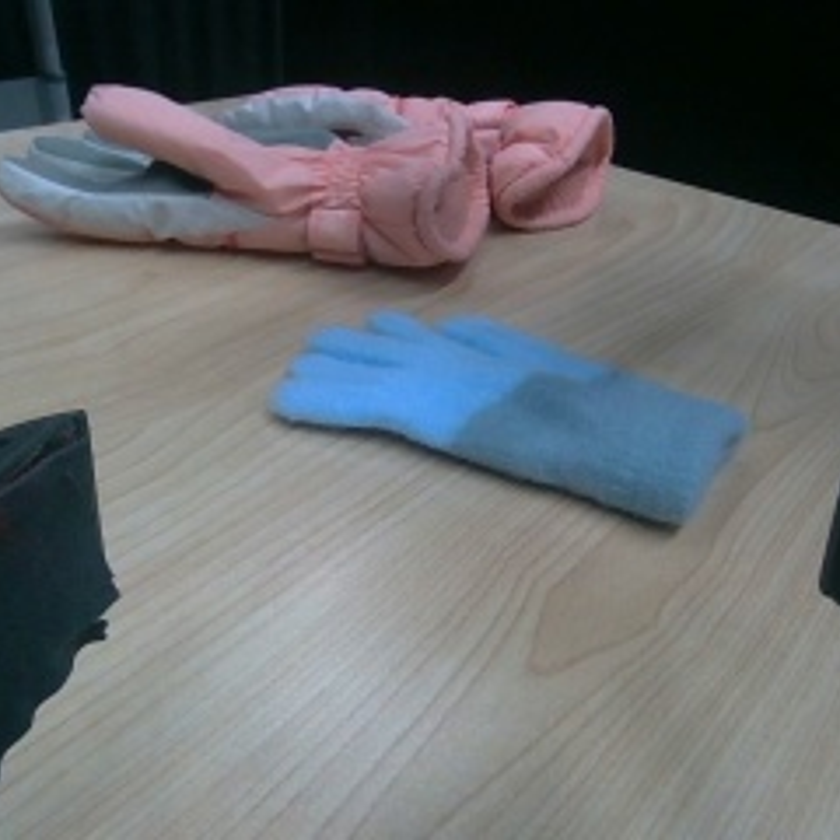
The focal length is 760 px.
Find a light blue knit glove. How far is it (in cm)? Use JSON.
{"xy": [467, 386], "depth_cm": 23.0}
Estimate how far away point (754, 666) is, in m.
0.163
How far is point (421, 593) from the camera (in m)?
0.175
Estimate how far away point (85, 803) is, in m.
0.130
